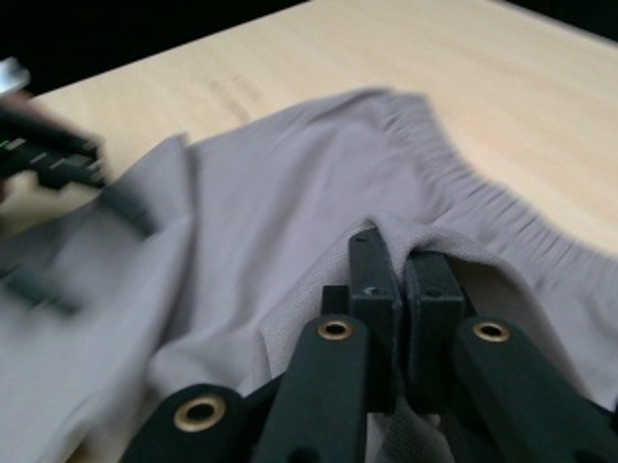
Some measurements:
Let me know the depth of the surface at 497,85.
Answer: Approx. 36.1 centimetres.
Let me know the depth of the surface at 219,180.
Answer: Approx. 33.3 centimetres.
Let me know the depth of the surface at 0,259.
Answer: Approx. 24.6 centimetres.
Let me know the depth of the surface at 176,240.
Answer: Approx. 29.5 centimetres.
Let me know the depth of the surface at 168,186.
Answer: Approx. 32.3 centimetres.
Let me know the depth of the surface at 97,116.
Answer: Approx. 42.7 centimetres.
